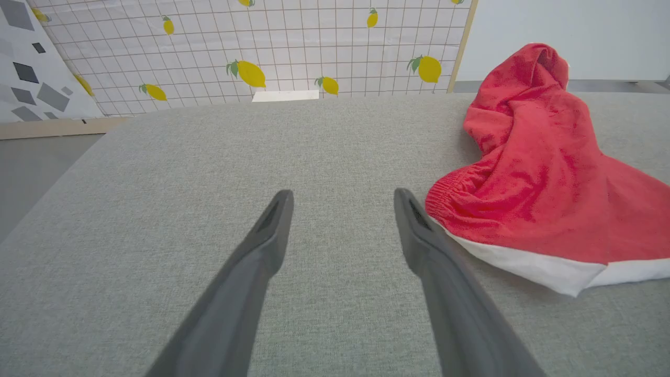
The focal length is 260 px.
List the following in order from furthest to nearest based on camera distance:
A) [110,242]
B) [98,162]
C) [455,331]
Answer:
1. [98,162]
2. [110,242]
3. [455,331]

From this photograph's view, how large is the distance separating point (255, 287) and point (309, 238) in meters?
0.14

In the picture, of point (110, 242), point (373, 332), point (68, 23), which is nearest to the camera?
point (373, 332)

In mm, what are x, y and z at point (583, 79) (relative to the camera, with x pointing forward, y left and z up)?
(1095, -1120, 444)

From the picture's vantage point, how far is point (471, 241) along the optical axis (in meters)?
0.18

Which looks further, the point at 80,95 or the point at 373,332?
the point at 80,95

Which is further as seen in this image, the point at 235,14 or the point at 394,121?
the point at 235,14

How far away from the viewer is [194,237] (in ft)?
0.70

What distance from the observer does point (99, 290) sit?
18.3 cm

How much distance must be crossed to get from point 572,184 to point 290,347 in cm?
23.9

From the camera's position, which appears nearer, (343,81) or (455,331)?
(455,331)

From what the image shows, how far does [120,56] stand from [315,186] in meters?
0.92

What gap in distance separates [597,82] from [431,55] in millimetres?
945

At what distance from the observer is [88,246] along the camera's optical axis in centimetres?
21.1

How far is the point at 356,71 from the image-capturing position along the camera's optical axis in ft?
2.77

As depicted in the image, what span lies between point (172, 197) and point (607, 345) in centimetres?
35.6

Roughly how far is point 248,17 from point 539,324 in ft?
2.87

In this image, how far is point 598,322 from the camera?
0.515ft

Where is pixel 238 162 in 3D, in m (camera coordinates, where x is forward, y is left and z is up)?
(0.277, 0.103, 0.018)

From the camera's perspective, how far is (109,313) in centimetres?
17.2

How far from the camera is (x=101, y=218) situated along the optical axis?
0.23 meters

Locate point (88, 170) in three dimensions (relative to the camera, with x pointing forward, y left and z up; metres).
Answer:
(0.295, 0.295, 0.009)

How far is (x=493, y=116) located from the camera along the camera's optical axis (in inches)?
10.27
